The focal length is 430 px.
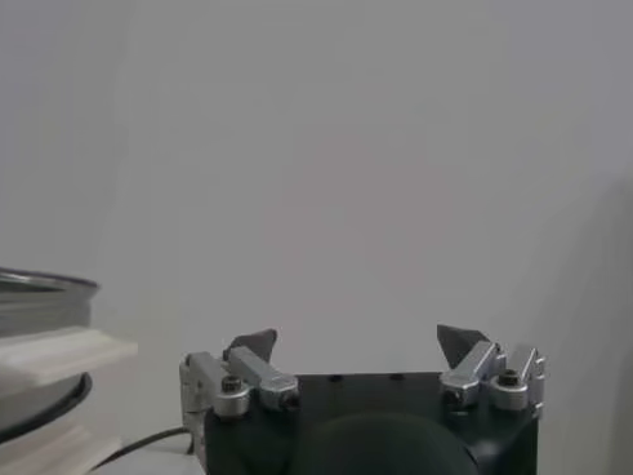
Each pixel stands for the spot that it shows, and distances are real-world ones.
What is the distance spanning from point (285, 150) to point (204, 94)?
0.134 meters

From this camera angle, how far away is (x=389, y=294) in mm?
563

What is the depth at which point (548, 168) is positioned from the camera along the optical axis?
22.57 inches

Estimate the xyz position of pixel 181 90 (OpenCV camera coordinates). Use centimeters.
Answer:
(-18.3, -19.8, 59.3)

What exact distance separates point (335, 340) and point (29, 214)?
17.21 inches

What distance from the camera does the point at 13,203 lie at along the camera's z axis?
1.924ft

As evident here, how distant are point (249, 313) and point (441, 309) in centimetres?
25.6

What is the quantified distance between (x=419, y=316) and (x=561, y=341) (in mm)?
199

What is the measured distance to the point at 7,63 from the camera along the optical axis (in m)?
0.600

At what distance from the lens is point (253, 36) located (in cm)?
59.6

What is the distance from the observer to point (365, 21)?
1.954 ft

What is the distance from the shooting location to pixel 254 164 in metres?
0.583

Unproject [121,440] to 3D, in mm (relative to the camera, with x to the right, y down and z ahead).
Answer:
(-248, 259, 553)

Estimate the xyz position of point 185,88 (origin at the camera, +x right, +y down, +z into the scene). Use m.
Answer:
(-0.178, -0.202, 0.593)

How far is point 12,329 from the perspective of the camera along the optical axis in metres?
0.228

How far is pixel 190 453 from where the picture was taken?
54.4 cm

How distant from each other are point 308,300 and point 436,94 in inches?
13.13

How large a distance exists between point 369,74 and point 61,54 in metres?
0.419
